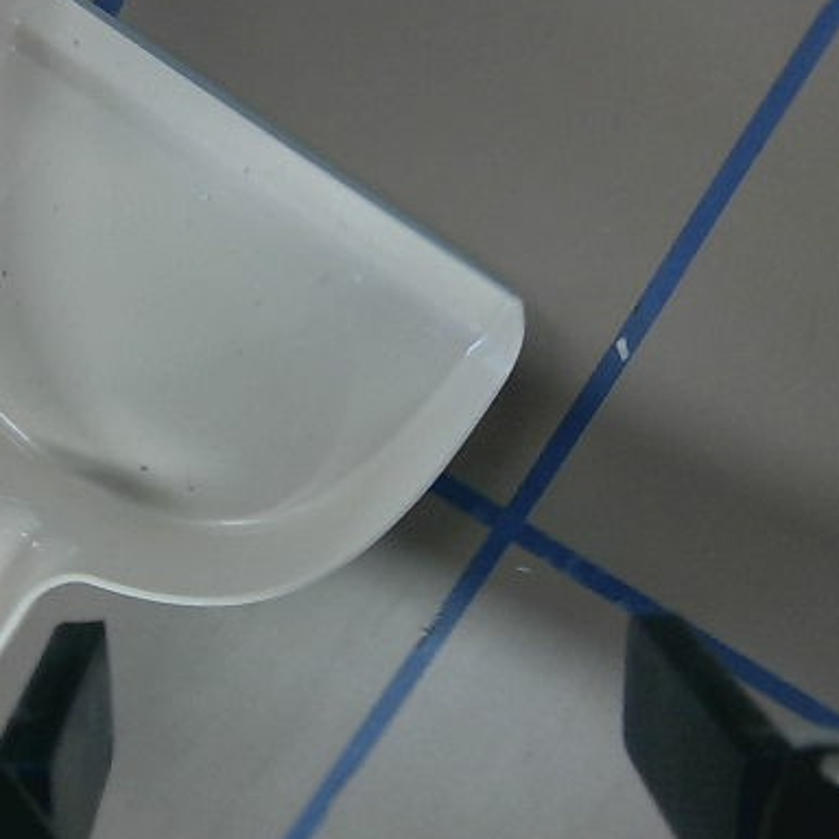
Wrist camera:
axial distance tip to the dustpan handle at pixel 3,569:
19 centimetres
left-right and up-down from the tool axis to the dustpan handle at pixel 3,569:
left: 12 centimetres / down: 6 centimetres
